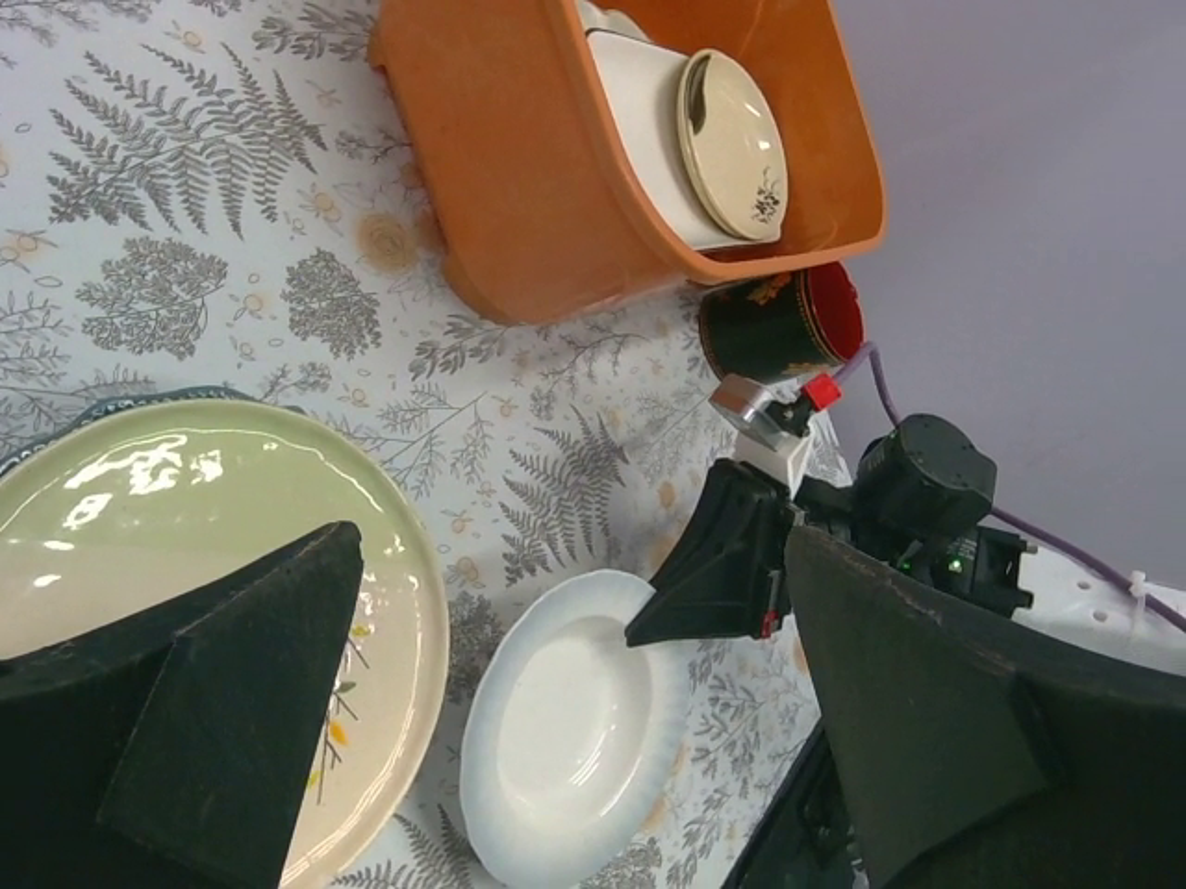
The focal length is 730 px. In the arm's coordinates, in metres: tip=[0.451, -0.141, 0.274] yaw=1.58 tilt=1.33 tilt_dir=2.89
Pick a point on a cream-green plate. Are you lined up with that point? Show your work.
Cream-green plate: at (167, 538)
Where the gripper would land if lowered vertically: (165, 624)
Error right in the image ≈ -0.019 m
Error up in the image ≈ 0.028 m
Image right, in the arm's axes = (cos(yaw), sin(yaw)) = (cos(1.58), sin(1.58)) = (-0.009, 1.000)
Image up, in the arm's axes = (-sin(yaw), cos(yaw)) = (-1.000, -0.009)
Move = error right × image right + error up × image up = -0.019 × (-0.009, 1.000) + 0.028 × (-1.000, -0.009) = (-0.028, -0.019) m
Goal = tip + move = (0.451, -0.141) + (-0.028, -0.019) = (0.423, -0.160) m
Distance to move = √((-0.028)² + (-0.019)²) = 0.034 m
Lined up (within 0.02 m)? 0.034 ≥ 0.02, so no
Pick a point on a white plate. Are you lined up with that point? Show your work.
White plate: at (566, 732)
Where the gripper would land if lowered vertically: (165, 624)
Error right in the image ≈ 0.228 m
Error up in the image ≈ -0.048 m
Image right, in the arm's axes = (cos(yaw), sin(yaw)) = (cos(1.58), sin(1.58)) = (-0.009, 1.000)
Image up, in the arm's axes = (-sin(yaw), cos(yaw)) = (-1.000, -0.009)
Move = error right × image right + error up × image up = 0.228 × (-0.009, 1.000) + (-0.048) × (-1.000, -0.009) = (0.046, 0.228) m
Goal = tip + move = (0.451, -0.141) + (0.046, 0.228) = (0.497, 0.087) m
Distance to move = √(0.046² + 0.228²) = 0.233 m
Lined up (within 0.02 m)? 0.233 ≥ 0.02, so no
